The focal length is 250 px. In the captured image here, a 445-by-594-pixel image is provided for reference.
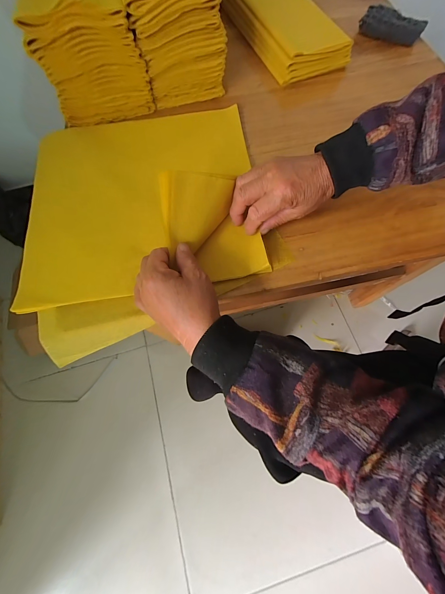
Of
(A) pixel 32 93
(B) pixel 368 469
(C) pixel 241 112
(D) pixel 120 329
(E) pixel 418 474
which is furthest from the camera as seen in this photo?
(A) pixel 32 93

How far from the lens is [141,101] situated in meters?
0.38

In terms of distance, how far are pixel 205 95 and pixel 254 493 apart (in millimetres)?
902

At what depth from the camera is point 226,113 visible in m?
0.39

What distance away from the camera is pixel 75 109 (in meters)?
0.37

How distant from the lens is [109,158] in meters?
0.36

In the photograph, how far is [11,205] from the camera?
2.433 feet

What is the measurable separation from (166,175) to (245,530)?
791mm

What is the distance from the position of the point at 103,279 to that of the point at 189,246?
0.12 metres

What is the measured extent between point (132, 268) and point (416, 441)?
0.31m

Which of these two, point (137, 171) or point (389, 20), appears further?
point (389, 20)

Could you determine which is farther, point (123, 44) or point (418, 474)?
point (123, 44)

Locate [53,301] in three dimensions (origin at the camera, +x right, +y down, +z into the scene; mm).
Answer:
(-204, 4, 305)

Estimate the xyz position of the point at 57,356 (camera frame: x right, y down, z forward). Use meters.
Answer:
(-0.194, 0.068, 0.301)

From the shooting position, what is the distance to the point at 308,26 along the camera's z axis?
37.6cm

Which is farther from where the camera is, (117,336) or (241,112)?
(241,112)

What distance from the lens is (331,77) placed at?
0.41 m

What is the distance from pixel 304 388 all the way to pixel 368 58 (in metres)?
0.59

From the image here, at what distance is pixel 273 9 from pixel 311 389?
0.59 m

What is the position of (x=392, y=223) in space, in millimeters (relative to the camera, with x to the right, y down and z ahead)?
(225, -99, 315)

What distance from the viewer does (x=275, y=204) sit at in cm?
26.3

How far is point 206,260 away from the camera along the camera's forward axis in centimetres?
30.7

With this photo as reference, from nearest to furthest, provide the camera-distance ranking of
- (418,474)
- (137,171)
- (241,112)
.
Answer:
(418,474) < (137,171) < (241,112)
